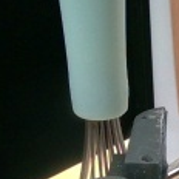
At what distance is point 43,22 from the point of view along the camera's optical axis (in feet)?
4.19

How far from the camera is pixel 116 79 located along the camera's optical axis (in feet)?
0.40

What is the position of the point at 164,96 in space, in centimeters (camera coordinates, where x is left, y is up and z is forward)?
(-3.6, -0.3, 16.1)

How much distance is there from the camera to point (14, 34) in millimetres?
1230

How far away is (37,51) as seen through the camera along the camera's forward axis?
1289mm

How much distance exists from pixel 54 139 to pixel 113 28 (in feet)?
4.29

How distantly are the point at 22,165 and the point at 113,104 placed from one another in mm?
1289

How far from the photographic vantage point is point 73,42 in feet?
0.39

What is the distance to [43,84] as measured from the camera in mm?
1326

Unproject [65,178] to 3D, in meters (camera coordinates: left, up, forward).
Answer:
(0.041, -0.158, 0.614)

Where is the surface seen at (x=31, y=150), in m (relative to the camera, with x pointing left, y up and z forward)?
(0.211, -0.234, 1.355)

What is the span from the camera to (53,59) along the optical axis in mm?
1327

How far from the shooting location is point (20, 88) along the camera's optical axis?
1.28 metres

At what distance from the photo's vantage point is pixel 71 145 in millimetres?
1446
